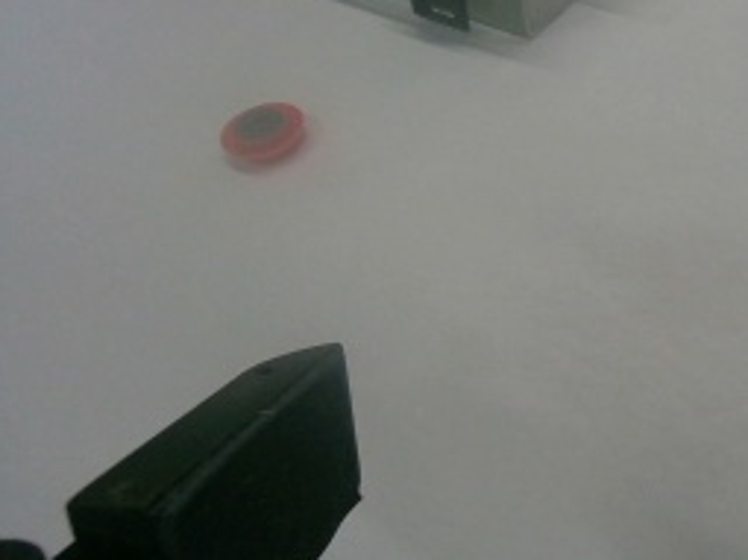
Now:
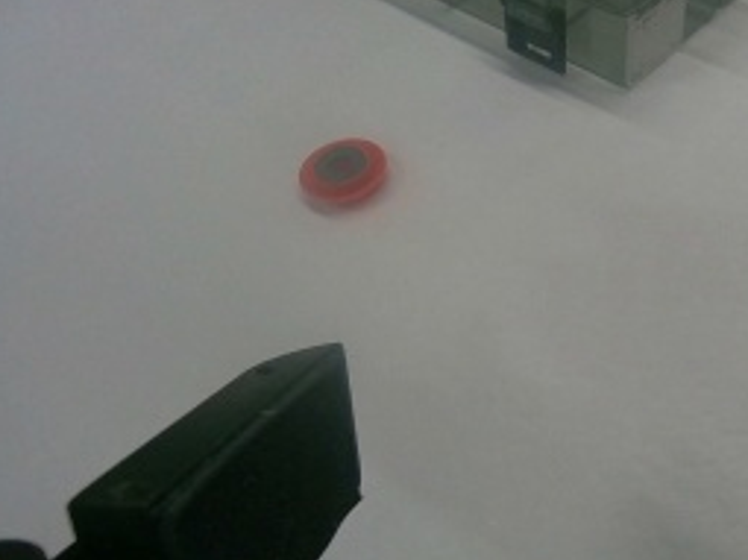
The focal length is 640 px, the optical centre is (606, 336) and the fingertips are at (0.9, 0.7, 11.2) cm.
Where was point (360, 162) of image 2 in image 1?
[279, 122]
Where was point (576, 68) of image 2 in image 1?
[479, 26]
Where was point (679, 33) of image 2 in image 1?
out of view
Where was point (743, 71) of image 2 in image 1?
[640, 16]
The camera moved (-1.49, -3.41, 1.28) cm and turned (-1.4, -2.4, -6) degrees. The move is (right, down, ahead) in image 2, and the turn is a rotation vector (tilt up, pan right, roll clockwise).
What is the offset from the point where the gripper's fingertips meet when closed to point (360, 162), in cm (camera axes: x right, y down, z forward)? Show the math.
In image 1: (279, 122)
Lens distortion: small
Corrected for the turn = (279, 122) rotated by (1.4, 2.4, 6) degrees = (334, 77)
Parallax in y = 77 - 162 = -85 px
Pixels from centre = 77 - 336 = -259 px
Depth = (focal length * move down - pixels from centre * move ahead) / parallax = (640 * (-3.41) - (-259) * 1.28) / (-85) = (-2182.4 - (-331.52)) / (-85) = -1850.88 / (-85) = 21.8 cm
Right of the camera = (x - centre x) * depth / focal length = (360 - 606) * 21.8 / 640 = -8.4 cm
Down from the camera = (y - centre y) * depth / focal length = (162 - 336) * 21.8 / 640 = -5.9 cm
Offset = (right, down, depth) - fingertips = (-8.4, -5.9, 21.8) - (0.9, 0.7, 11.2) = (-9.3, -6.6, 10.6) cm
Between the fingers? no
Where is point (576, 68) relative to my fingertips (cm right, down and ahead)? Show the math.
In image 1: (479, 26)
Lens distortion: small
Corrected for the turn = (479, 26) rotated by (1.4, 2.4, 6) degrees = (539, -2)
Parallax in y = -2 - 68 = -70 px
Pixels from centre = -2 - 336 = -338 px
Depth = (focal length * move down - pixels from centre * move ahead) / parallax = (640 * (-3.41) - (-338) * 1.28) / (-70) = (-2182.4 - (-432.64)) / (-70) = -1749.76 / (-70) = 25.0 cm
Right of the camera = (x - centre x) * depth / focal length = (576 - 606) * 25.0 / 640 = -1.2 cm
Down from the camera = (y - centre y) * depth / focal length = (68 - 336) * 25.0 / 640 = -10.5 cm
Offset = (right, down, depth) - fingertips = (-1.2, -10.5, 25.0) - (0.9, 0.7, 11.2) = (-2.1, -11.2, 13.8) cm
Between the fingers? no
